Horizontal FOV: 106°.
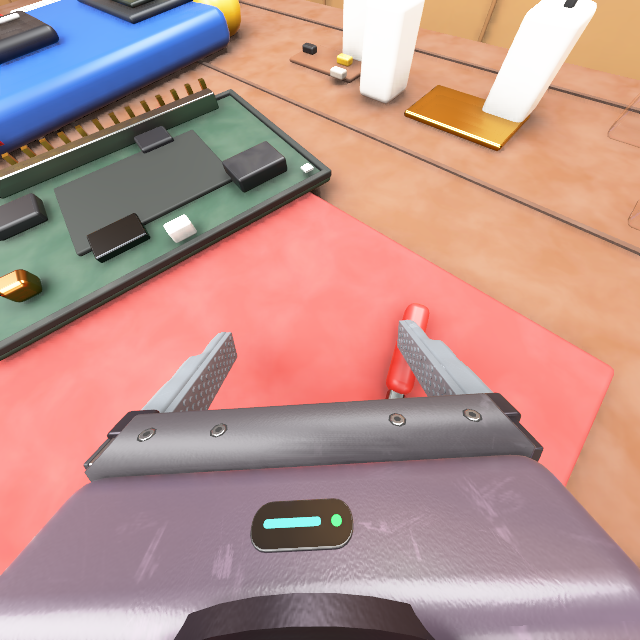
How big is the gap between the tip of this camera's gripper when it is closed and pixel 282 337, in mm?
44

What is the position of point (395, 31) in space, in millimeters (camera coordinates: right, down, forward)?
(91, -349, 290)

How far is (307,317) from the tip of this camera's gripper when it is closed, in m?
0.044

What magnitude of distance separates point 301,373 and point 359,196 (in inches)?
8.57

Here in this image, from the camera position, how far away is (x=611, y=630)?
0.033 meters

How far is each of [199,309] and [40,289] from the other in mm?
143

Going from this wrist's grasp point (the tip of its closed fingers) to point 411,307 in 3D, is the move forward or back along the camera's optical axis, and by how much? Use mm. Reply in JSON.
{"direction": "forward", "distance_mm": 21}

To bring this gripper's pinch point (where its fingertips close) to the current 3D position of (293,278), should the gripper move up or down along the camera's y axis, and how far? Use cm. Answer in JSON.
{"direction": "up", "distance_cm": 5.1}

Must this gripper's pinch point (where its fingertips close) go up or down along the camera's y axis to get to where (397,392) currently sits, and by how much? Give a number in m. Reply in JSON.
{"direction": "down", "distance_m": 0.036}

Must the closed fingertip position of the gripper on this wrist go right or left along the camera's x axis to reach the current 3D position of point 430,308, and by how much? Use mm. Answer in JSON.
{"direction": "right", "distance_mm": 95}

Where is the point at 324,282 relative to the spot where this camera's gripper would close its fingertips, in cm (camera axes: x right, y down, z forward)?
(0.7, -4.7, 5.4)

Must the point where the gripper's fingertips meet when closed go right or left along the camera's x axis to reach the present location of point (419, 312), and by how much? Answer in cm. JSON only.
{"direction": "right", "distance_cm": 7.8}

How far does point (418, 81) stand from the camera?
1.248 ft

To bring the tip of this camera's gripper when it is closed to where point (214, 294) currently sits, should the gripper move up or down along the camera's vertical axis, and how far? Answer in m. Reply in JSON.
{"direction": "up", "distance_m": 0.036}

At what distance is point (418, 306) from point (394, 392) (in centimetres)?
6.7

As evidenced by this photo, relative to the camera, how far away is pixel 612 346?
194 mm

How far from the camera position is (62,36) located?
39.9 cm

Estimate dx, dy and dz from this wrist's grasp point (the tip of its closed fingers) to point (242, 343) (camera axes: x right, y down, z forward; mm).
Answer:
(-61, 6, 33)

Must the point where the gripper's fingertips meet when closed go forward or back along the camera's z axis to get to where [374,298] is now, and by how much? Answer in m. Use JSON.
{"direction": "forward", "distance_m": 0.044}

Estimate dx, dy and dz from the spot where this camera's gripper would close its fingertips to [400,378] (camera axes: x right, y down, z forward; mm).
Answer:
(57, 26, -2)
